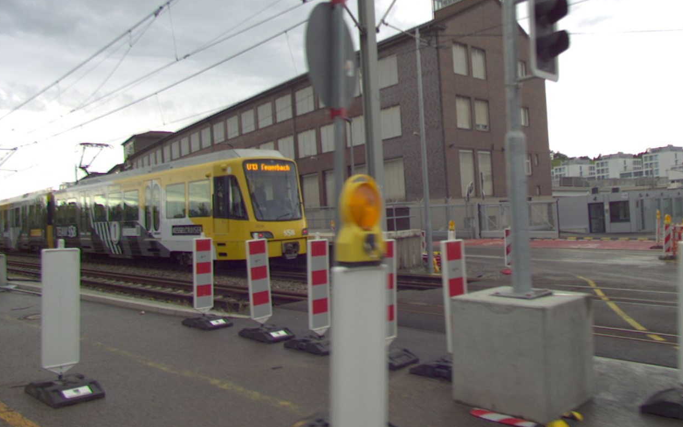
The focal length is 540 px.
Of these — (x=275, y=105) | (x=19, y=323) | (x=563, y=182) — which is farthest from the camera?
(x=275, y=105)

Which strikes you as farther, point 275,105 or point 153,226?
point 275,105

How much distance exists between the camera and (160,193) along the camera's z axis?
2013 cm

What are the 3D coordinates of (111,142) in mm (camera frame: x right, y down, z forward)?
(-11009, -3358, 27815)

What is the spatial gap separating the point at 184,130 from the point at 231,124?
43.8 ft

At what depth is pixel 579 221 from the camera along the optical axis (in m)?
38.0

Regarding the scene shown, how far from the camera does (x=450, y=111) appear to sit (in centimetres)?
4318

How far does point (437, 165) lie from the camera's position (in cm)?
4314

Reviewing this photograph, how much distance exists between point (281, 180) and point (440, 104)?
27.0 metres

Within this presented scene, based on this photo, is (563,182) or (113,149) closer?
(113,149)

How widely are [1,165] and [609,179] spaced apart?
58837mm

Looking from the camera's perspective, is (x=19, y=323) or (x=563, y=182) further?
(x=563, y=182)

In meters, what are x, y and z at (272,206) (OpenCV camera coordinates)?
(-2.08, -0.23, 17.21)

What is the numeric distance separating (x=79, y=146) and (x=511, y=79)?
28087 mm

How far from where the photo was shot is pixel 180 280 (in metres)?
16.8

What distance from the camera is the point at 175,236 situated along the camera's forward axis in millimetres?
19126

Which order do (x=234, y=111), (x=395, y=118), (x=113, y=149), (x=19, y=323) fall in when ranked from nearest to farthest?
(x=19, y=323) < (x=113, y=149) < (x=395, y=118) < (x=234, y=111)

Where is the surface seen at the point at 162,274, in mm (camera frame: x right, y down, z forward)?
(-5925, 1996, 19034)

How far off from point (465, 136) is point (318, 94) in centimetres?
4282

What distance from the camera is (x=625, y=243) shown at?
993 inches

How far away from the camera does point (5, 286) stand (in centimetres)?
1540

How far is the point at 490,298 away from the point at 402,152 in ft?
122

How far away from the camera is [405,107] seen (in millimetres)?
45642
